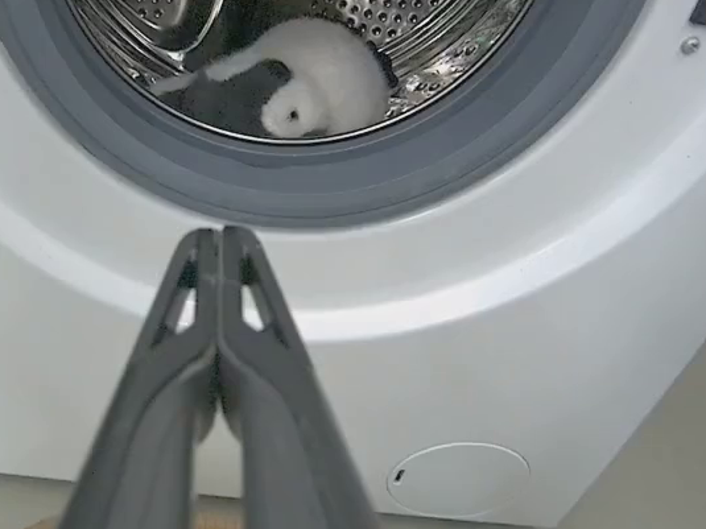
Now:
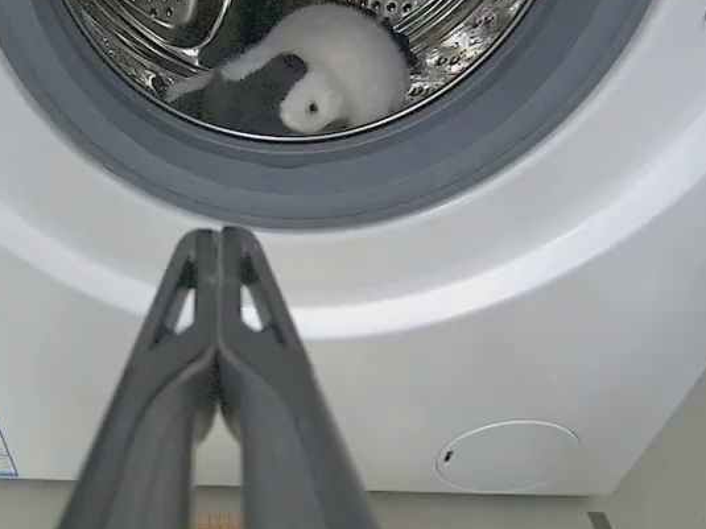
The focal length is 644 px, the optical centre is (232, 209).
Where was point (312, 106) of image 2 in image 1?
[293, 113]
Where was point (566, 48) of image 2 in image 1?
[547, 67]
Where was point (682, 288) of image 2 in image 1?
[641, 317]
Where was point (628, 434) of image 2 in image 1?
[578, 464]
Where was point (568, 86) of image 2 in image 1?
[546, 104]
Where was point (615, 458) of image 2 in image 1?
[563, 488]
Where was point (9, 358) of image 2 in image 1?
out of view
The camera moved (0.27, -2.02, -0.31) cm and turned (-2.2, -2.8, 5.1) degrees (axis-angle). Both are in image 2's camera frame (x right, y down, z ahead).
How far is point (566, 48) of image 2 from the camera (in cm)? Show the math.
Same point in image 1: (547, 67)
Lens distortion: small
With the camera's turn undone = (547, 67) rotated by (2.2, 2.8, -5.1) degrees = (575, 7)
Parallax in y = 7 − 48 = -41 px
Pixels from centre = 7 − 209 = -202 px
Depth = (focal length × move down − pixels from centre × move ahead) ÷ parallax = (644 × (-2.02) − (-202) × (-0.31)) ÷ (-41) = (-1300.88 − 62.62) ÷ (-41) = -1363.5 ÷ (-41) = 33.3 cm
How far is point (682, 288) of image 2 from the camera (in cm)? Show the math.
Same point in image 1: (641, 317)
Lens distortion: too large to triangulate
Estimated depth ≈ 39.9 cm
